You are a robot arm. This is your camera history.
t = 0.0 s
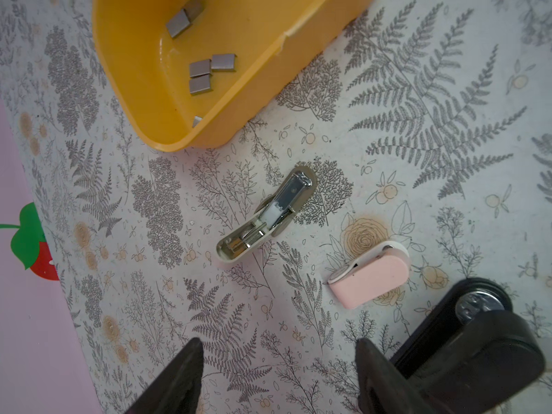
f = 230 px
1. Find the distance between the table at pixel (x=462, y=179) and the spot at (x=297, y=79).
6 inches
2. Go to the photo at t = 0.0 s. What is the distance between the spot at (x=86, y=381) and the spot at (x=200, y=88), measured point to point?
21 inches
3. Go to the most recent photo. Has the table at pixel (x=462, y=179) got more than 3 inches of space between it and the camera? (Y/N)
Y
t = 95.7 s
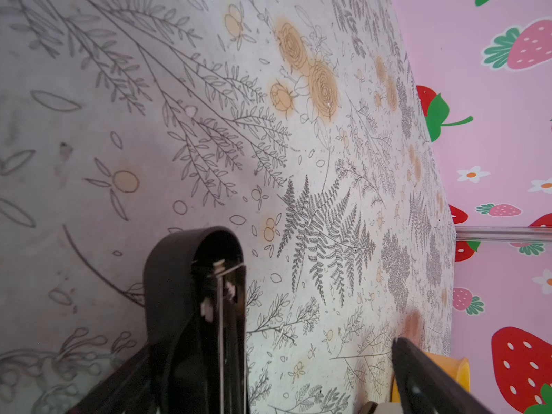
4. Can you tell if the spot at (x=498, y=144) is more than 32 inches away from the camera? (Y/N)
N
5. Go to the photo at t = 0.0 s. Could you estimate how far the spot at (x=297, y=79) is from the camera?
8 inches
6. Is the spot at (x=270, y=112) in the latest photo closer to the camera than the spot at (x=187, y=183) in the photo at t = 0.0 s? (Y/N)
Y
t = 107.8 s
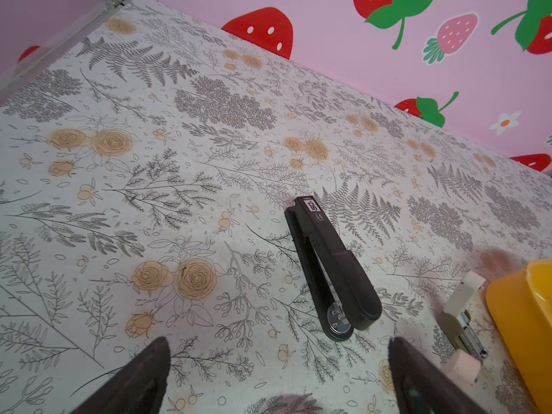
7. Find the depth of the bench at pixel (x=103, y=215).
9 inches
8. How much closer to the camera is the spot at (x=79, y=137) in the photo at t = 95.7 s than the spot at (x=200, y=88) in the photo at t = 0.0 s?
6 inches
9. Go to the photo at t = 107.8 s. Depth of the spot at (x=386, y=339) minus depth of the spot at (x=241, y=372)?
2 inches
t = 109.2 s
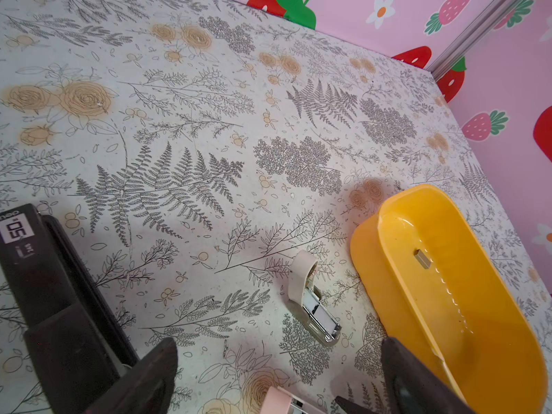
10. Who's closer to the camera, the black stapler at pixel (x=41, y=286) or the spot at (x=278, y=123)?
The black stapler at pixel (x=41, y=286)
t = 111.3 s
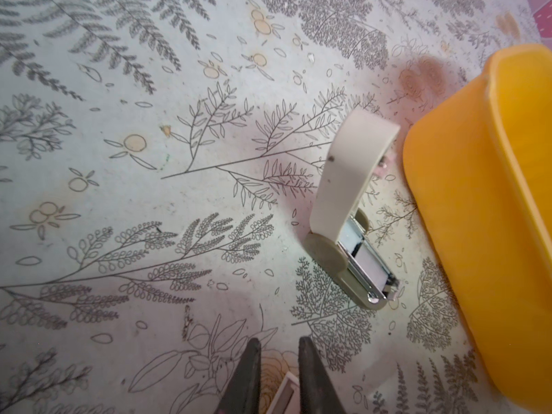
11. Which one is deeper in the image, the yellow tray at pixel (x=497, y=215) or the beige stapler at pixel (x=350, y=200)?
The yellow tray
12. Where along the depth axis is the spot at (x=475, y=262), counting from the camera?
6 inches
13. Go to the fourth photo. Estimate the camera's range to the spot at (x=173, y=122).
11 inches
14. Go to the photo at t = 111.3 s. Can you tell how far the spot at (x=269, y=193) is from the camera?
5 inches
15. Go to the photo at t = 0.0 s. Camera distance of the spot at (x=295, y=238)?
9 inches
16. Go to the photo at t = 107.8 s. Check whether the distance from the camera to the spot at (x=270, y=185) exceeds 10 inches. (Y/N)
Y
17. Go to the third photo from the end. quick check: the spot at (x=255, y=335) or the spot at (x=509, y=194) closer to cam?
The spot at (x=255, y=335)
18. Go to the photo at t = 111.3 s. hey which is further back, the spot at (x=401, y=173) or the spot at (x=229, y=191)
The spot at (x=401, y=173)
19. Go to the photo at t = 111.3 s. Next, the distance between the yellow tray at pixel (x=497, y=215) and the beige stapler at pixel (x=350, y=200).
4 inches
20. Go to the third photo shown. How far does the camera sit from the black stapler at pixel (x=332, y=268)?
9 inches
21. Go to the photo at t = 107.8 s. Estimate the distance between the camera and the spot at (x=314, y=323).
9 inches
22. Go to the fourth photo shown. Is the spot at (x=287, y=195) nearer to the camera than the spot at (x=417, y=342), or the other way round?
The spot at (x=417, y=342)
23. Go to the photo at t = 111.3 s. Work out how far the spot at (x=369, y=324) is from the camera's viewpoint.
5 inches
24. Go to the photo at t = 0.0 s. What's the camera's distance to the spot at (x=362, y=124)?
8 inches
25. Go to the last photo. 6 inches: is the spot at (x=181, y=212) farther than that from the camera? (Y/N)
N
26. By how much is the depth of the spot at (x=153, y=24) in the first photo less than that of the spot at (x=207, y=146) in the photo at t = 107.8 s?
3 inches
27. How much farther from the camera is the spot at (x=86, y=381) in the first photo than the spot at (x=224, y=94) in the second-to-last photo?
5 inches
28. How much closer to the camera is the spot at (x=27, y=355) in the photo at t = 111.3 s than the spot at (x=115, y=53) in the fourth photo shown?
8 inches
